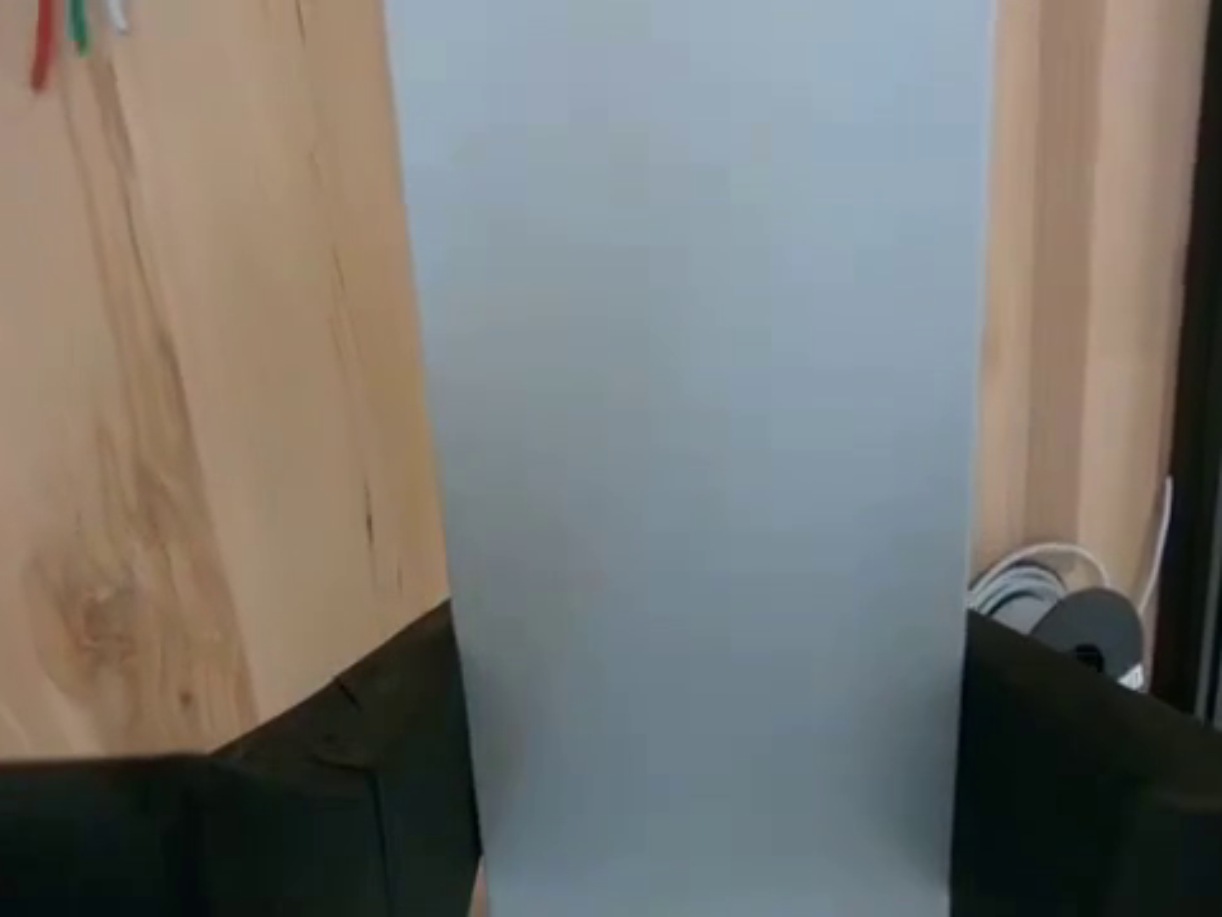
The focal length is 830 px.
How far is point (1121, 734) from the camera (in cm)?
6.5
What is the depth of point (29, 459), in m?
0.19
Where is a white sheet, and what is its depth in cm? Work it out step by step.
Pixel: (701, 436)
Opposite edges: (441, 458), (971, 458)
Apparent size = 971 - 441 = 530 px
True size ~ 4.6 cm
Depth = focal length * true size / apparent size = 830 * 4.6 / 530 = 7.2 cm
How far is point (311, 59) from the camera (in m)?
0.20
